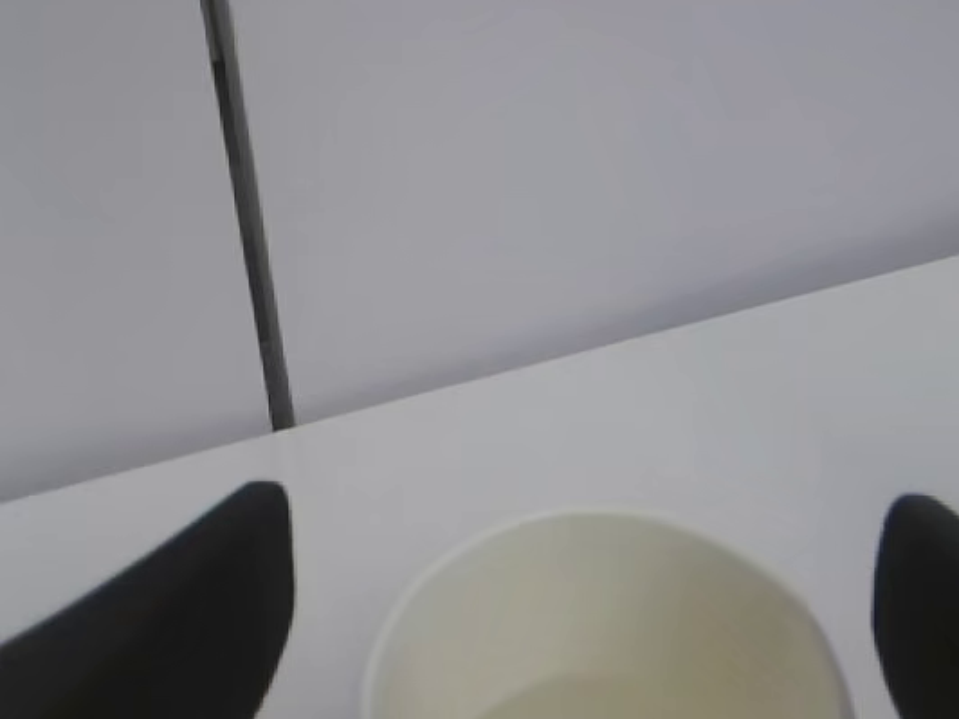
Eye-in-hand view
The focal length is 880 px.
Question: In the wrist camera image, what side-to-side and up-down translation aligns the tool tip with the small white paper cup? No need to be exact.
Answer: right 0 centimeters and down 5 centimeters

